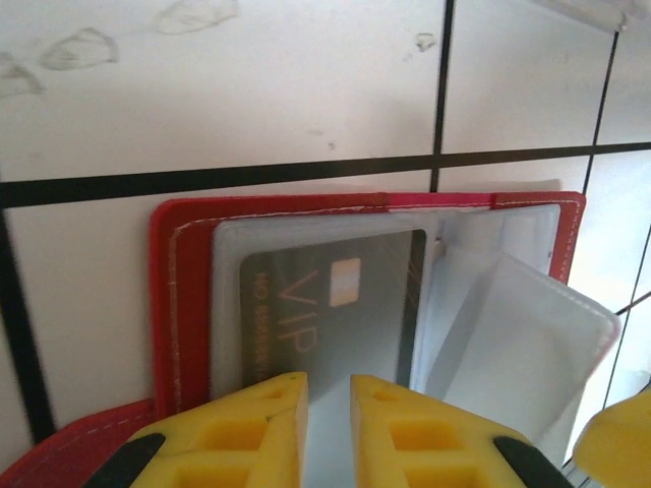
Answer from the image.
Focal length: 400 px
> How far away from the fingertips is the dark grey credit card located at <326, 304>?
Approximately 2.1 centimeters.
